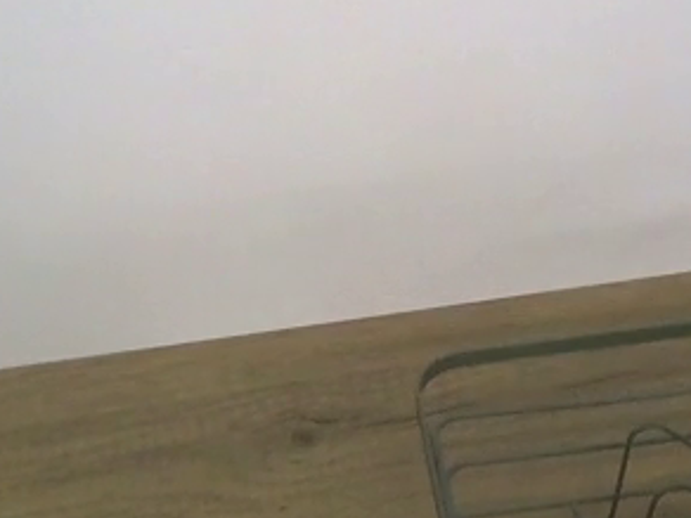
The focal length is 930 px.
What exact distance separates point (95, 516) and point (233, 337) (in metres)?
0.148

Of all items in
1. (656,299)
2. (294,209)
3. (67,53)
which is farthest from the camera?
(656,299)

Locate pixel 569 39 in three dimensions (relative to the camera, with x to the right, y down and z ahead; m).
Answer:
(0.118, -0.114, 0.495)

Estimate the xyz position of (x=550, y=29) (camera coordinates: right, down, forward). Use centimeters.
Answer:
(10.7, -11.8, 49.1)

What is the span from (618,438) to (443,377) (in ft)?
0.360

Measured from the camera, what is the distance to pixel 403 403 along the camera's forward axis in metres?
0.541

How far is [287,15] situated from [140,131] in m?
0.098

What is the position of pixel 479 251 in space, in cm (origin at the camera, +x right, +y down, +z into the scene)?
(8.4, -0.4, 57.9)

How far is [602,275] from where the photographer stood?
606 mm

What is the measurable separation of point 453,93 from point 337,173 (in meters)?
0.078

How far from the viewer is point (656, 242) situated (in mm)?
594

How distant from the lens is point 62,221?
527 millimetres

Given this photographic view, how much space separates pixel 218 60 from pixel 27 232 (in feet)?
0.488

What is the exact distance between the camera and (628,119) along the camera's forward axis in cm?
53.2

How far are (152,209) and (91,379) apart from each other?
0.397 ft

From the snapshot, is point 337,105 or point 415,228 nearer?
point 337,105

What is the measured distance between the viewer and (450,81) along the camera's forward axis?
19.81 inches

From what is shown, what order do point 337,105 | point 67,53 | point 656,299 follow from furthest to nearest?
point 656,299, point 337,105, point 67,53

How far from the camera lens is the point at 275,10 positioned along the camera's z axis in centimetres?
46.7

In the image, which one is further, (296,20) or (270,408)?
(270,408)

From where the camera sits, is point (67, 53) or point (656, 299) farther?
point (656, 299)

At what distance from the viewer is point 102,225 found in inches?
20.94

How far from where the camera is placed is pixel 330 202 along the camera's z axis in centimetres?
54.1
